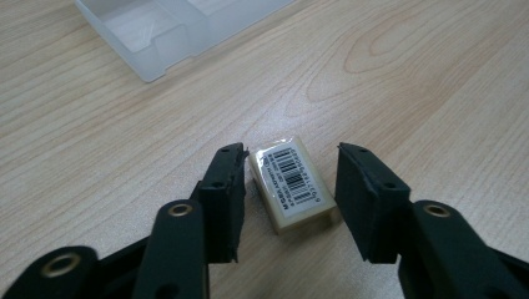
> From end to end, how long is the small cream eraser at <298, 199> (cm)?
Approximately 3.4 cm.
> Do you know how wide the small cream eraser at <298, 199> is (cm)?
Approximately 2.3 cm.
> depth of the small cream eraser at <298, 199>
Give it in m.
Approximately 0.102 m.
